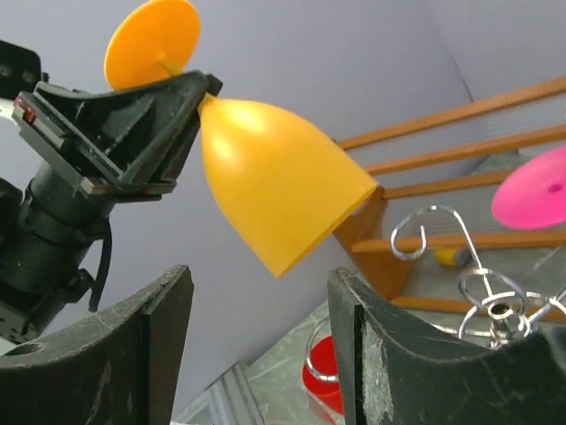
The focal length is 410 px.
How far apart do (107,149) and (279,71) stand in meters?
0.516

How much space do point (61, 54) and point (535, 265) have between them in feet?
2.571

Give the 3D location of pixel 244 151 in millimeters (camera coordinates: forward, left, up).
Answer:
(223, 21, 33)

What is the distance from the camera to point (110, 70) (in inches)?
10.60

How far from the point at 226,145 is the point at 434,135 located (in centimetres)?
35.4

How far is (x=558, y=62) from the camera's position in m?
0.654

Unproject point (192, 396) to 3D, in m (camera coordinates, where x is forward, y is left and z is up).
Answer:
(0.817, 0.185, -0.375)

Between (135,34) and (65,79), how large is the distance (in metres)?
0.445

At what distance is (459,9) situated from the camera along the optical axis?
28.82 inches

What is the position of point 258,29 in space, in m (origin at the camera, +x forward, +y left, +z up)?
(0.691, 0.042, 0.307)

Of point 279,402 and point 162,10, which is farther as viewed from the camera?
point 279,402

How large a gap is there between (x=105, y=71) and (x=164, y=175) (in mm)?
81

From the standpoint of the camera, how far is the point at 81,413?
0.064 meters

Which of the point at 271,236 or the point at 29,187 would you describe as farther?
the point at 29,187

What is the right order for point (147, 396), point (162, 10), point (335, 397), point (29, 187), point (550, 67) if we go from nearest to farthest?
1. point (147, 396)
2. point (162, 10)
3. point (29, 187)
4. point (335, 397)
5. point (550, 67)

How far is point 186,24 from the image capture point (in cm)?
25.6

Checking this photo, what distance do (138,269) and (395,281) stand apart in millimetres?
452

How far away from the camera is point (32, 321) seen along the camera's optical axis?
317mm

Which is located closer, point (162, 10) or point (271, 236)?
point (271, 236)

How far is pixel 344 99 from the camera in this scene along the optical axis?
0.770 metres

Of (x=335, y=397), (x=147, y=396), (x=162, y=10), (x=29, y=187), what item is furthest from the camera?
(x=335, y=397)

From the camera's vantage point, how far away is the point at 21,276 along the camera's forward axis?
0.295m

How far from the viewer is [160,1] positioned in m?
0.248
